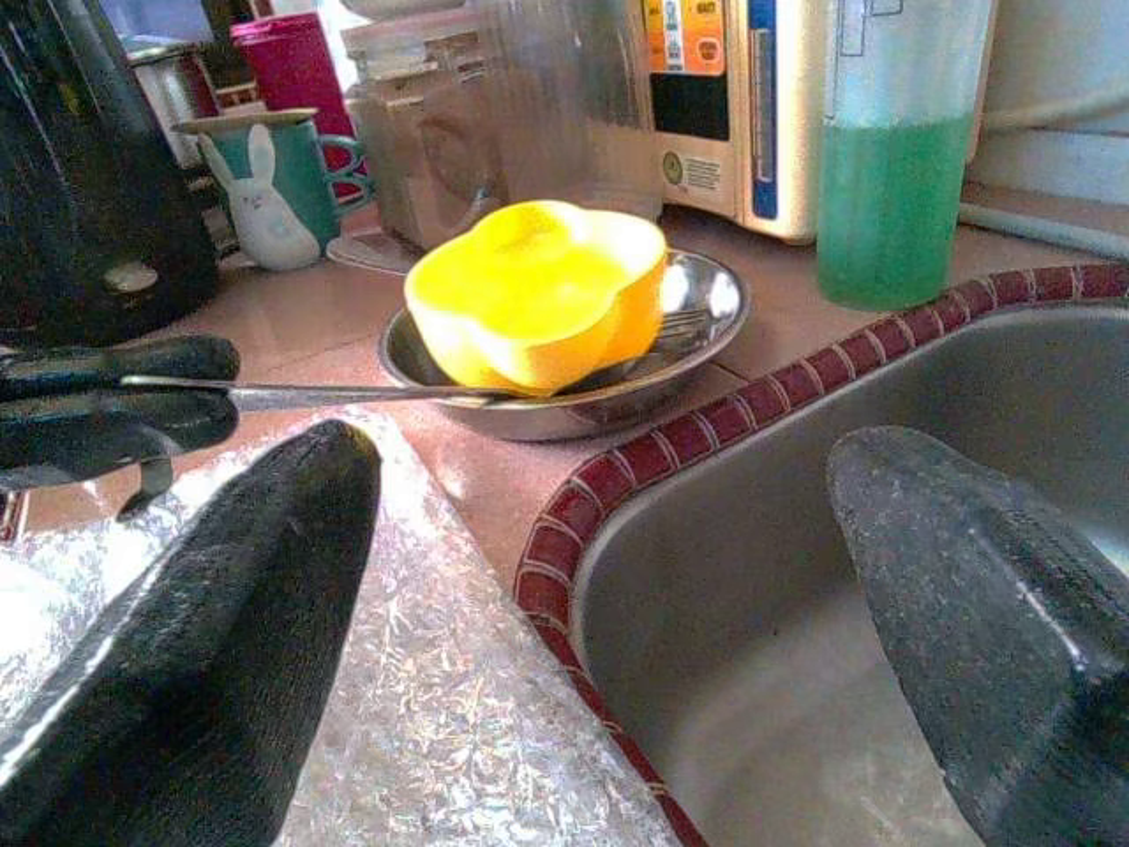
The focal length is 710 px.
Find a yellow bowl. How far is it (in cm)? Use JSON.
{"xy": [533, 290], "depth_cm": 28.8}
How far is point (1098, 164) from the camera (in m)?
0.389
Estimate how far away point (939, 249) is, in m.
0.317
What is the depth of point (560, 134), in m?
0.429
